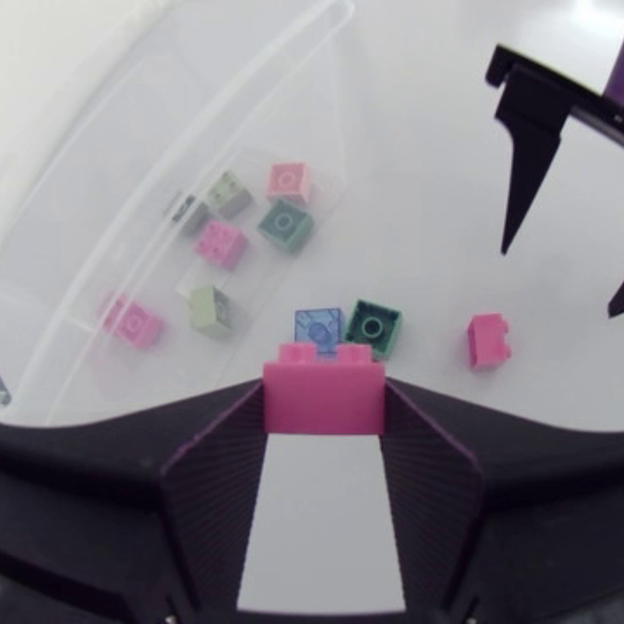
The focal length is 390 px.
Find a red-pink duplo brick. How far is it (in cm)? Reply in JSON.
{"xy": [325, 385], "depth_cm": 10.0}
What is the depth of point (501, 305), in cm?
26.0
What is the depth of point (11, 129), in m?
0.407
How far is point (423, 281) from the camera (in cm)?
28.1
